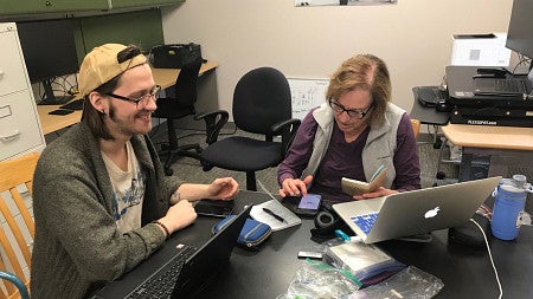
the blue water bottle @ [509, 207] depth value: 1727 mm
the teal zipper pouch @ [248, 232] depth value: 1750 mm
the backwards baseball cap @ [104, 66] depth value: 1702 mm
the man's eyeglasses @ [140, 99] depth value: 1763 mm
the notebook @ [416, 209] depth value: 1608 mm
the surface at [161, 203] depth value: 2018 mm
